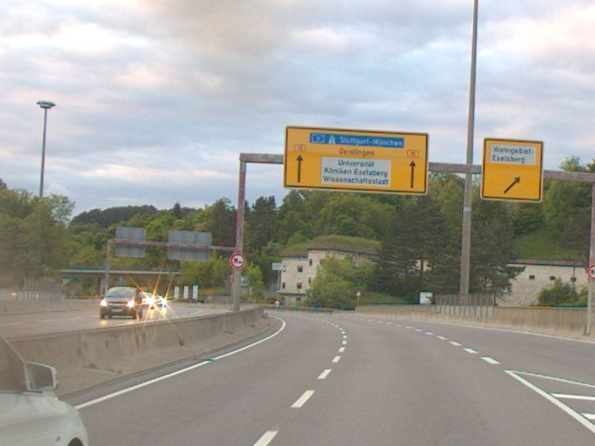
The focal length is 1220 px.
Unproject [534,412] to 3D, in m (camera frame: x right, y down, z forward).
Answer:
(3.11, 2.38, 15.77)

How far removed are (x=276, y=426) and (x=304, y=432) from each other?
63cm

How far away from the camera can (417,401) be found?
1758cm

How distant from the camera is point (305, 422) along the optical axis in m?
14.7

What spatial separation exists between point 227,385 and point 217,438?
714 cm

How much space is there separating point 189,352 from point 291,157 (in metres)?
21.4

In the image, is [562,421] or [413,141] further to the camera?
[413,141]

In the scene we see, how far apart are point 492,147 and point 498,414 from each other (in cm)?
3446

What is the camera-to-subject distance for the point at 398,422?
48.0 ft

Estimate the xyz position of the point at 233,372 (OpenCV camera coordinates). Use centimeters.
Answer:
(-121, 274, 2369)

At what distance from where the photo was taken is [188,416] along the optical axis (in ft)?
50.4

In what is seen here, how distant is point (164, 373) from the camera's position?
22.9 meters

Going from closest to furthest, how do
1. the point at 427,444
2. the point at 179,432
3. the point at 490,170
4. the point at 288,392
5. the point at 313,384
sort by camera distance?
the point at 427,444 < the point at 179,432 < the point at 288,392 < the point at 313,384 < the point at 490,170

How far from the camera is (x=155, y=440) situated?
42.8ft

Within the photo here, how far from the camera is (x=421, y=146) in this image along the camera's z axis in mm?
49245

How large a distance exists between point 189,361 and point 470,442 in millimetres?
14973

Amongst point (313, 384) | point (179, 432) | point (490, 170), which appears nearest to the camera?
point (179, 432)

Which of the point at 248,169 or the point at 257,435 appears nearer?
the point at 257,435

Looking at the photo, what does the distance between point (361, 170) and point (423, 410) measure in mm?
33308

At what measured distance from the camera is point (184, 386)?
20.2 m

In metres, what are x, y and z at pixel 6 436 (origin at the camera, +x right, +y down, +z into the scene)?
(-1.40, 0.99, 6.15)

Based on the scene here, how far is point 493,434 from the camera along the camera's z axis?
1342 cm

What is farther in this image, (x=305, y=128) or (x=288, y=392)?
(x=305, y=128)
